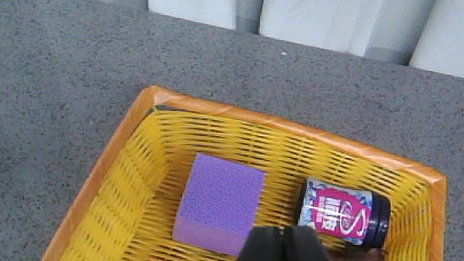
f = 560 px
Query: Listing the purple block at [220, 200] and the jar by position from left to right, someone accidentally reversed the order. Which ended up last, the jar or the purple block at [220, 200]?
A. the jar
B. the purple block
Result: B
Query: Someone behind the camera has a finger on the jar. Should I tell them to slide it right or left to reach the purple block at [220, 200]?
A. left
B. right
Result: A
